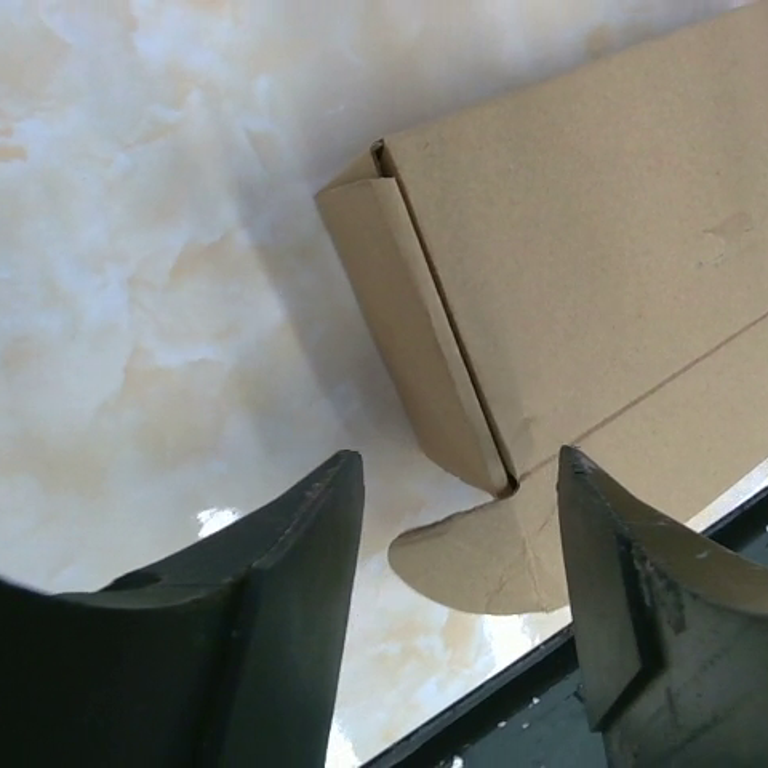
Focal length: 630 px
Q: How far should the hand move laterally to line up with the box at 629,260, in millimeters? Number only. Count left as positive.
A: -47
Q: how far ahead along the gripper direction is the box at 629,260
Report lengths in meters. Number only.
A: 0.056
